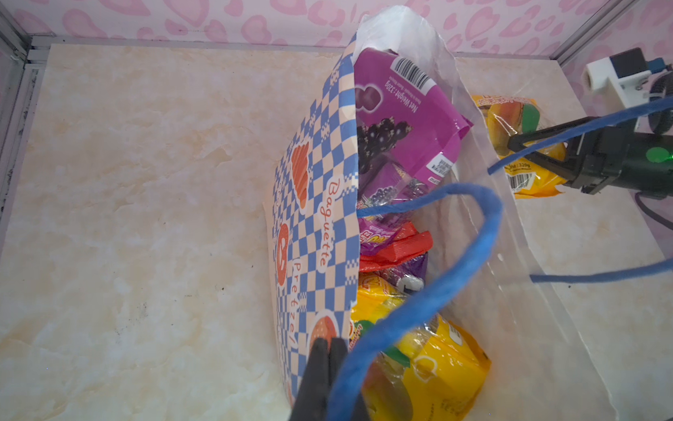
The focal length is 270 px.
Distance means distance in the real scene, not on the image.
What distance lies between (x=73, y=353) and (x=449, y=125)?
0.469 metres

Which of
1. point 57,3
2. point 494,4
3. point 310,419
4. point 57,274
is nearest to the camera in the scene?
point 310,419

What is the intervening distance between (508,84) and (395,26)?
0.565 metres

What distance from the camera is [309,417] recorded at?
64mm

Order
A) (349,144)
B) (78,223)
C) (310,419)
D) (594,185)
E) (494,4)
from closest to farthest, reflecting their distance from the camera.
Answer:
(310,419), (349,144), (594,185), (78,223), (494,4)

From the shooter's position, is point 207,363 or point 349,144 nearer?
point 349,144

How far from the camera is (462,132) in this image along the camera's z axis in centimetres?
21.9

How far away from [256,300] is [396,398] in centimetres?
21.2

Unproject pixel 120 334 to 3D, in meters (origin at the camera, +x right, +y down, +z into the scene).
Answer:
(-0.269, 0.143, 0.333)

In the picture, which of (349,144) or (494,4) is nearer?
(349,144)

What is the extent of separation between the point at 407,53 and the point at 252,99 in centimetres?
32.8

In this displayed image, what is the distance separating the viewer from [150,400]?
321mm

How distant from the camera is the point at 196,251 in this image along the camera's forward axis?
0.382 m

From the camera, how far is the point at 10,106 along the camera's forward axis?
0.415 meters

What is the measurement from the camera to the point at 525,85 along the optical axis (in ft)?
2.144

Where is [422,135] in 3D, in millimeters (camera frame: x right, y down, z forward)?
(67, -55, 212)

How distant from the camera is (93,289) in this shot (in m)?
0.341

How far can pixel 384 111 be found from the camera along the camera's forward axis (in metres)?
0.227

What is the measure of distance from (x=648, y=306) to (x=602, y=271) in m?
0.095

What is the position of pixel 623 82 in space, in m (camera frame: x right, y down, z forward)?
(0.316, -0.133, 0.304)

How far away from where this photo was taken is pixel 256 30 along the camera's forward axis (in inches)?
20.39

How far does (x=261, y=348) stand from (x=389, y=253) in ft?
0.704

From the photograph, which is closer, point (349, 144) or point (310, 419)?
point (310, 419)
